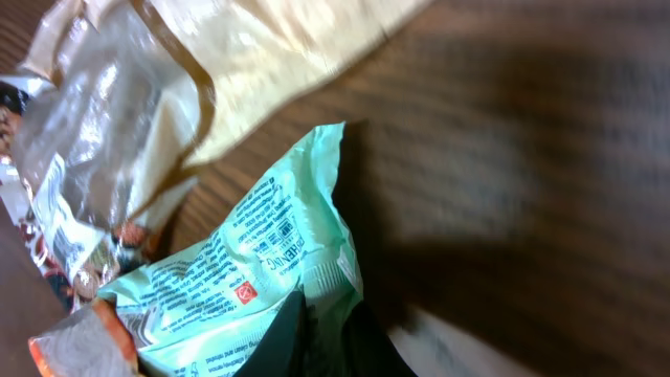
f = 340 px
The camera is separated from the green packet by 11 centimeters.
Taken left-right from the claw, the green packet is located 4 centimeters left.
